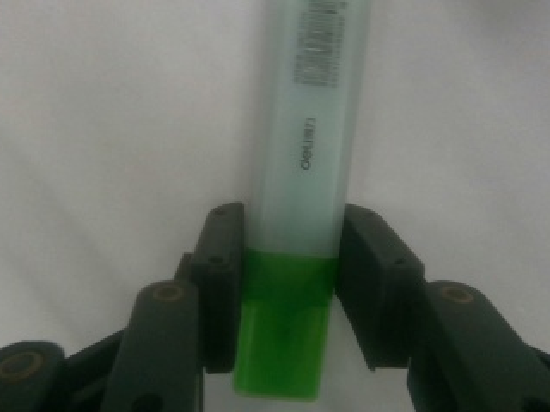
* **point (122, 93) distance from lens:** 103 millimeters
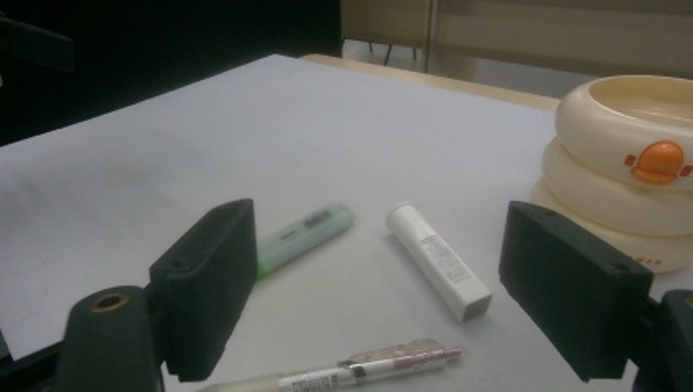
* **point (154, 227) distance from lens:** 290 millimeters
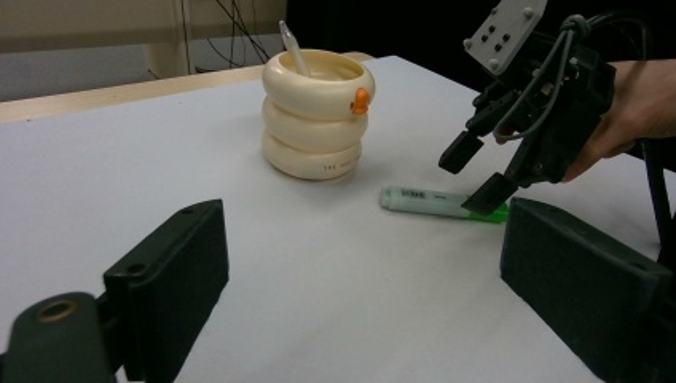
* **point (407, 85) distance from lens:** 586 millimeters
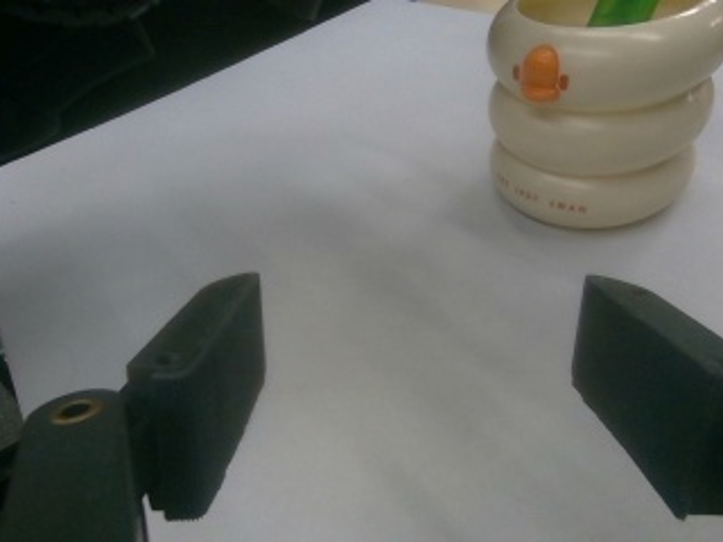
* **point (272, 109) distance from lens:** 427 millimeters
